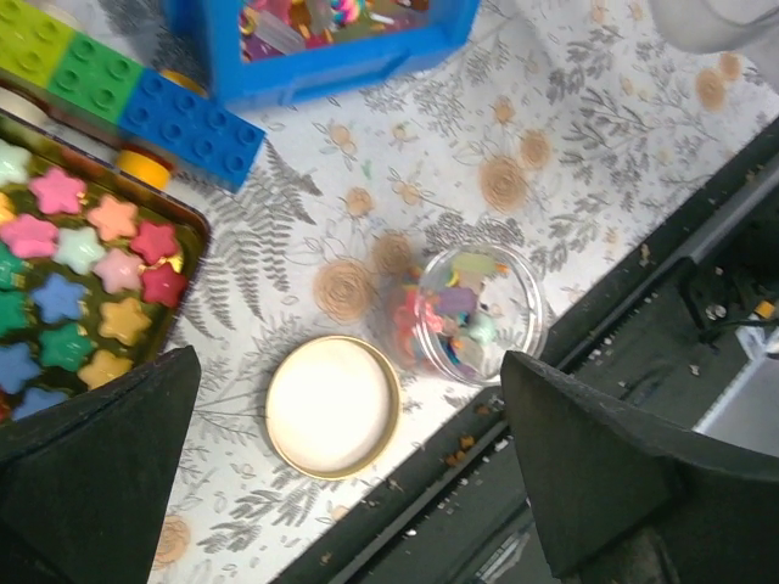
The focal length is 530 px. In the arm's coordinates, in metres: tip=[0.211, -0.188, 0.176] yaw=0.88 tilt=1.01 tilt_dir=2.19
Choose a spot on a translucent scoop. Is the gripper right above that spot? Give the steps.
Translucent scoop: at (761, 29)
Where the gripper would land: (238, 353)
Gap right in the picture ≈ 0.232 m
Gap up in the picture ≈ 0.166 m
Picture right, in the arm's axes = (cos(yaw), sin(yaw)) = (cos(0.88), sin(0.88)) = (0.637, 0.771)
Picture up, in the arm's axes = (-sin(yaw), cos(yaw)) = (-0.771, 0.637)
Move = gap right × picture right + gap up × picture up = 0.232 × (0.637, 0.771) + 0.166 × (-0.771, 0.637) = (0.020, 0.285) m
New position = tip + move = (0.211, -0.188) + (0.020, 0.285) = (0.231, 0.097) m
Distance to move = √(0.020² + 0.285²) = 0.286 m
Lined up (within 0.02 m)? 0.286 ≥ 0.02, so no
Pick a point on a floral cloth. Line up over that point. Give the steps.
Floral cloth: at (534, 149)
Where the gripper would land: (238, 353)
Gap right in the picture ≈ 0.218 m
Gap up in the picture ≈ 0.153 m
Picture right, in the arm's axes = (cos(yaw), sin(yaw)) = (cos(0.88), sin(0.88)) = (0.637, 0.771)
Picture up, in the arm's axes = (-sin(yaw), cos(yaw)) = (-0.771, 0.637)
Move = gap right × picture right + gap up × picture up = 0.218 × (0.637, 0.771) + 0.153 × (-0.771, 0.637) = (0.021, 0.266) m
New position = tip + move = (0.211, -0.188) + (0.021, 0.266) = (0.232, 0.078) m
Distance to move = √(0.021² + 0.266²) = 0.267 m
Lined up before the move (within 0.02 m)? 0.267 ≥ 0.02, so no
